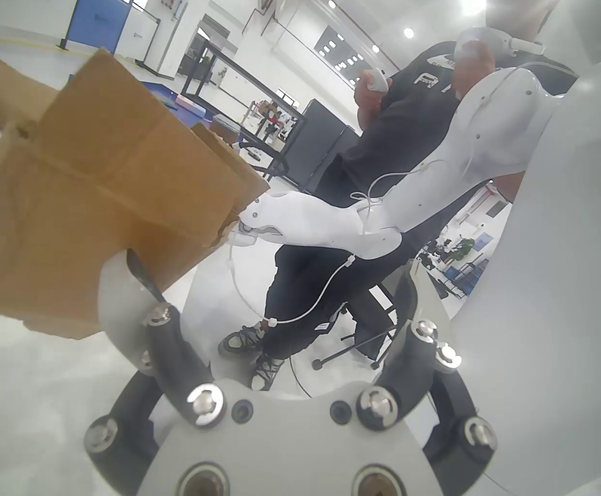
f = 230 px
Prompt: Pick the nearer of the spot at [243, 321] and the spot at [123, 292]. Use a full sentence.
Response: In this photo, of the spot at [243, 321] and the spot at [123, 292], the one closer to the camera is the spot at [123, 292].

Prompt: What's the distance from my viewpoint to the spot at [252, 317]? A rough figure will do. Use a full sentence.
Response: Relative to the camera, the spot at [252, 317] sits at a depth of 1.4 meters.

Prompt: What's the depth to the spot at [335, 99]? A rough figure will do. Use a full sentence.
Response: The distance between the camera and the spot at [335, 99] comes out to 6.2 meters.

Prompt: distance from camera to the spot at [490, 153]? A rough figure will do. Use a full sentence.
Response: The distance between the camera and the spot at [490, 153] comes out to 0.3 meters.

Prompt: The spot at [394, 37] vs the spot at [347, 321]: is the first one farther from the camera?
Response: Yes

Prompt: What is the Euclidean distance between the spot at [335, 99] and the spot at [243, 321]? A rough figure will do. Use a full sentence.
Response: Measured in 3D, the distance from the spot at [335, 99] to the spot at [243, 321] is 6.7 meters.

